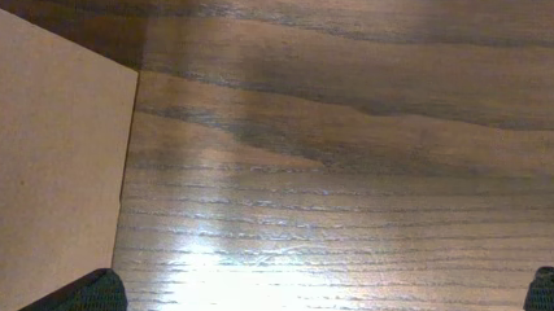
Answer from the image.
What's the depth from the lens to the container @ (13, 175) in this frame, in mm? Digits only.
99
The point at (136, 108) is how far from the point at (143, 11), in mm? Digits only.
35
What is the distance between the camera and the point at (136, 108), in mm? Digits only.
156
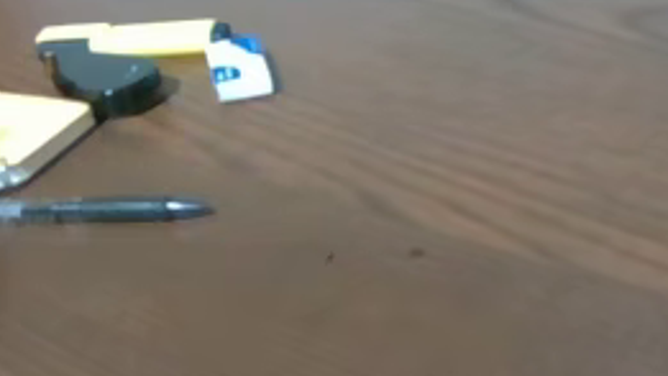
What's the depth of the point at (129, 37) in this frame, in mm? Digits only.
557
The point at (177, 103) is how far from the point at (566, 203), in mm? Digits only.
239
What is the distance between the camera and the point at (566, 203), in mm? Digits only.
378
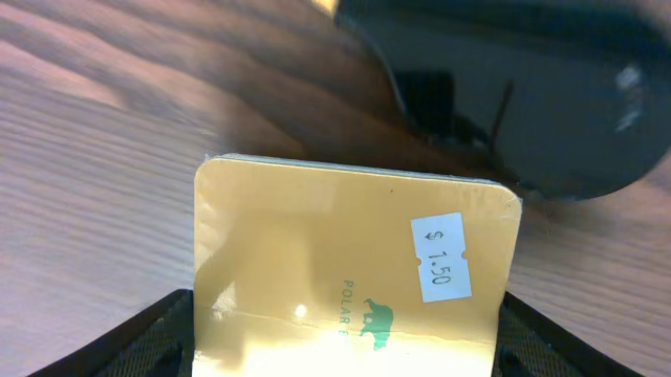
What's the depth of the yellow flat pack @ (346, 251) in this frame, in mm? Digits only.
81
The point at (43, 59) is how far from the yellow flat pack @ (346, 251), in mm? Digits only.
113
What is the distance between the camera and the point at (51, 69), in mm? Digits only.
107
